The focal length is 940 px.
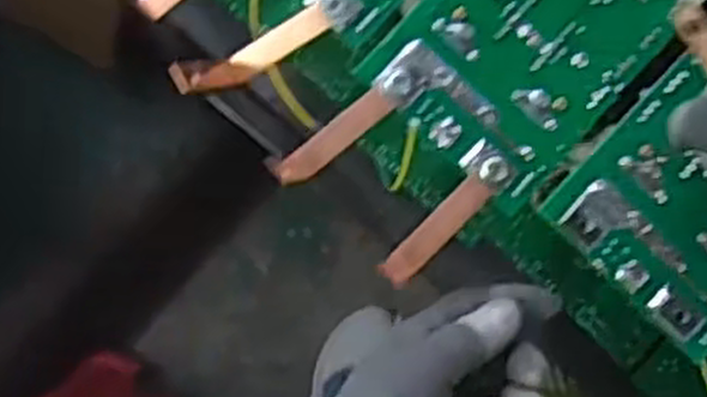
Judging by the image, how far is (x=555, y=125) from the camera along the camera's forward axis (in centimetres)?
48.8

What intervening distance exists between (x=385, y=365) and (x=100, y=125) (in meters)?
0.92

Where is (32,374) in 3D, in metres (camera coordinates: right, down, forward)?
(-0.449, 0.245, 1.371)

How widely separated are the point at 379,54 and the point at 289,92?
0.07m

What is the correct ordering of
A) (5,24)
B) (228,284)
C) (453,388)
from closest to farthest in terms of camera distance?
1. (453,388)
2. (5,24)
3. (228,284)

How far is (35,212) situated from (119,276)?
0.481 feet

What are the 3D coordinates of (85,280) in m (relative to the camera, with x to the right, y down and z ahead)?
(-0.378, 0.113, 1.367)

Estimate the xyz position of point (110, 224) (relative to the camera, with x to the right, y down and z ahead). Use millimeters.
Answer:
(-340, 35, 1350)

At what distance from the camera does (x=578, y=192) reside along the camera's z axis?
0.49 m

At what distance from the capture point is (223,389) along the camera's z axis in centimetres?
133.3

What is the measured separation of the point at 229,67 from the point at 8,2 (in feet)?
2.51

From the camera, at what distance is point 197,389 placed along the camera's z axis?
1.33 metres

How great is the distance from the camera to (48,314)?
1366 mm

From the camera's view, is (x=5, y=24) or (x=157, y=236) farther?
(x=157, y=236)

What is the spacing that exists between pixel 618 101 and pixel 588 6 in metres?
0.05

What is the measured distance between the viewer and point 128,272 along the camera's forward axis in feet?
4.51

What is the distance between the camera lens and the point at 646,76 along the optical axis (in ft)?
1.62

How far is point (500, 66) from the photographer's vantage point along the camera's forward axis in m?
0.49

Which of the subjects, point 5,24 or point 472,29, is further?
point 5,24

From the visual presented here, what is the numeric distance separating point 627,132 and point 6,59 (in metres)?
0.95

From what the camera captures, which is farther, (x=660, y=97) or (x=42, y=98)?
(x=42, y=98)

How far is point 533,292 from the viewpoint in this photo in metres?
0.49

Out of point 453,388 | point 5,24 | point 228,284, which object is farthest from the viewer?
point 228,284
